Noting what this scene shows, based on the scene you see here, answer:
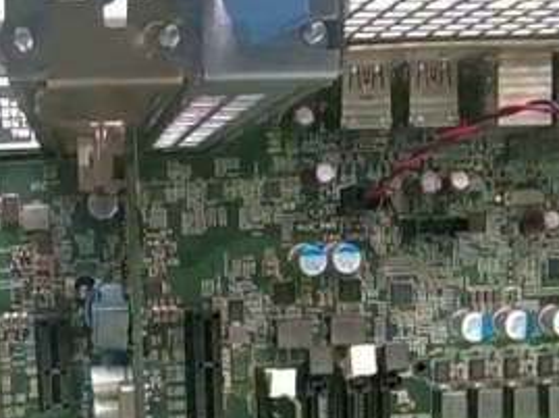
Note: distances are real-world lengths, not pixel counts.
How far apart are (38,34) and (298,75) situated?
0.122 ft

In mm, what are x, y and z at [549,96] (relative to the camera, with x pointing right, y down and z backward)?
(65, -27, -220)

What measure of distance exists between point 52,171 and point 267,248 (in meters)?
0.063

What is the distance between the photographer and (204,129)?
0.180 m

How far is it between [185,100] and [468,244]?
0.133 meters

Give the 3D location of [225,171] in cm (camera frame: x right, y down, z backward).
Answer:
(-1.5, -1.0, -22.9)

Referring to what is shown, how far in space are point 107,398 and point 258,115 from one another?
0.064 metres

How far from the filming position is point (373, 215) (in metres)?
0.237

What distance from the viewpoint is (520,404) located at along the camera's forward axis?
24.1 centimetres

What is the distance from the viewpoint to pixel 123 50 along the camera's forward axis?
11.5cm

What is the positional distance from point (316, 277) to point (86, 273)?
0.064 m

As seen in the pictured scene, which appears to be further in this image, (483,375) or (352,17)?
(483,375)

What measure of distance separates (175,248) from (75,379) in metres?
0.045

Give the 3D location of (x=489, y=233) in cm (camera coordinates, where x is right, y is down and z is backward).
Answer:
(5.8, 0.8, -24.6)

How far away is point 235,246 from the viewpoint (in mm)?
229

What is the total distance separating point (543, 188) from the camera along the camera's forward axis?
250 mm

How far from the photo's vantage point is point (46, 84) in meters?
0.114

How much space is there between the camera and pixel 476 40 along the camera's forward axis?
0.684ft

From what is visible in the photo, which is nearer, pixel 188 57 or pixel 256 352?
pixel 188 57

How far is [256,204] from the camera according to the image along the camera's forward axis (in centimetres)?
23.1

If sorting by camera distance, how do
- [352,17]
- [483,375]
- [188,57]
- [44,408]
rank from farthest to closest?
[483,375], [44,408], [352,17], [188,57]

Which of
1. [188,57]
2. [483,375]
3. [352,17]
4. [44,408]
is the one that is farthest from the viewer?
[483,375]
